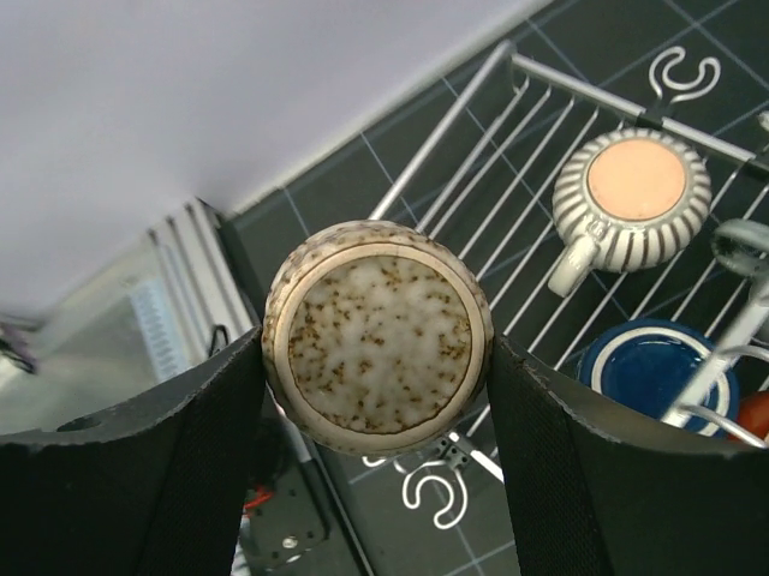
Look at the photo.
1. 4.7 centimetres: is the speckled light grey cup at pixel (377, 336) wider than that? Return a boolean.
True
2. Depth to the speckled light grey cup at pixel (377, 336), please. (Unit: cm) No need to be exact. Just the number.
13
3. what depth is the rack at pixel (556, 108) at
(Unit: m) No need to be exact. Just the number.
0.47
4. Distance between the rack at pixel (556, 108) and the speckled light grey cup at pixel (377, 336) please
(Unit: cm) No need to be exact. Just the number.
42
